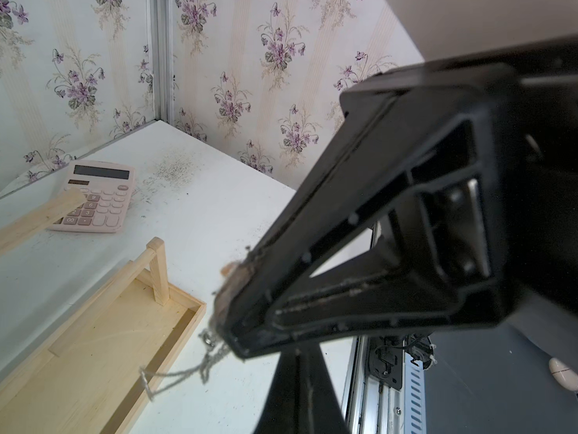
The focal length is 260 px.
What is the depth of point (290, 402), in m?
0.065
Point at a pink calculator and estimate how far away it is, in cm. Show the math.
Pixel: (102, 180)
Endpoints: (84, 231), (104, 162)
Apparent size = sqrt((104 - 84)^2 + (231 - 162)^2) = 72 px
Physical size ≈ 14.7 cm
Distance from the camera = focal length * physical size / apparent size = 260 * 14.7 / 72 = 53.1 cm
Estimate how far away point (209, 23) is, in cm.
66.0
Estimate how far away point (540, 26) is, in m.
0.063
